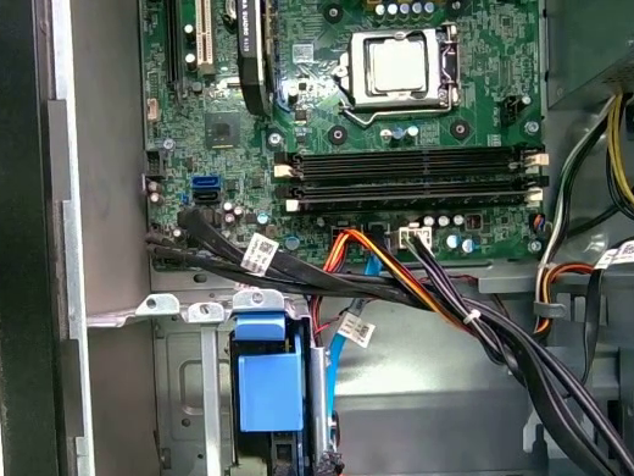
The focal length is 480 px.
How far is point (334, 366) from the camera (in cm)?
25.9
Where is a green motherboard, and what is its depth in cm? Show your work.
Position in the image: (203, 131)
Opposite edges: (145, 131), (539, 131)
Apparent size = 539 - 145 = 394 px
Physical size ≈ 24.3 cm
Depth = focal length × physical size / apparent size = 480 × 24.3 / 394 = 29.6 cm
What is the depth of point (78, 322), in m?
0.15
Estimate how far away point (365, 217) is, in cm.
29.3
